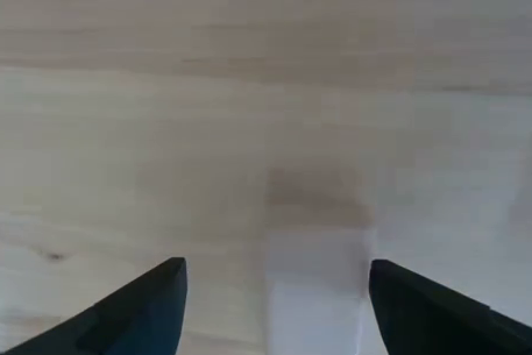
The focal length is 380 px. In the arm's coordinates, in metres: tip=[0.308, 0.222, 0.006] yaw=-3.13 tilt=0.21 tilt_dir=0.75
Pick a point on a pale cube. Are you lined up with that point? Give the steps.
Pale cube: pixel (314, 306)
Where the gripper would land: (281, 253)
Gap right in the picture: about 0.012 m
Gap up in the picture: about -0.020 m
Picture right, in the arm's axes = (cos(yaw), sin(yaw)) = (cos(-3.13), sin(-3.13)) = (-1.000, -0.012)
Picture up, in the arm's axes = (-sin(yaw), cos(yaw)) = (0.012, -1.000)
Move = gap right * picture right + gap up * picture up = 0.012 * (-1.000, -0.012) + (-0.020) * (0.012, -1.000) = (-0.012, 0.020) m
Target = tip + move = (0.308, 0.222) + (-0.012, 0.020) = (0.296, 0.242) m
Length of the move = sqrt((-0.012)^2 + 0.020^2) = 0.023 m
Lined up (within 0.02 m)? 0.023 >= 0.02, so no
